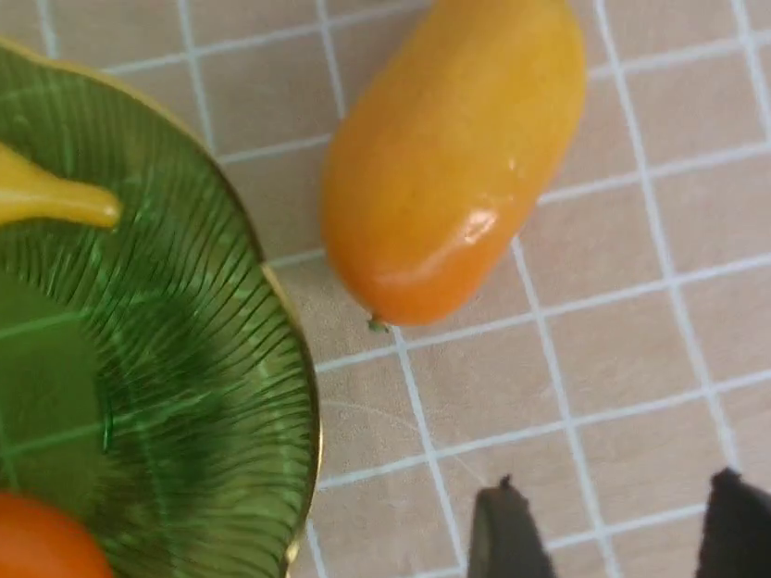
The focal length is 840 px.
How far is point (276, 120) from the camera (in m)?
0.317
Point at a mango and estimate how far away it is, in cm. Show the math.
Location: (449, 158)
Edges: (365, 92), (534, 207)
Apparent size = sqrt((534 - 365)^2 + (207 - 92)^2) = 204 px
Real size ≈ 6.8 cm
Depth = focal length * real size / apparent size = 840 * 6.8 / 204 = 28.0 cm
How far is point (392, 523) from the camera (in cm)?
30.9
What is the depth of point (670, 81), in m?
0.316
